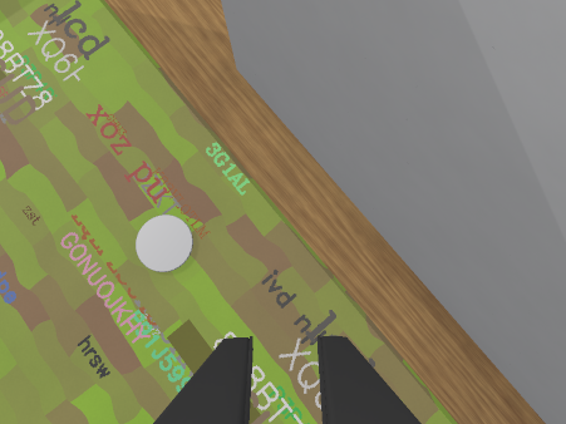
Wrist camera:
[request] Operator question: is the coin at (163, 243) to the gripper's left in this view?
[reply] Yes.
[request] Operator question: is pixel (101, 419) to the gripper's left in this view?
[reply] Yes.
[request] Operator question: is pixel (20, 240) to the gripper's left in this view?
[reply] Yes.
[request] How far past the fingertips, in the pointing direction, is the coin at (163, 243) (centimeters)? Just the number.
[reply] 10.2
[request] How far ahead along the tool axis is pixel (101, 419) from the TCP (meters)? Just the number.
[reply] 0.057
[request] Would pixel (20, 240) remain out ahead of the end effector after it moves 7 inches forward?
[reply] No.
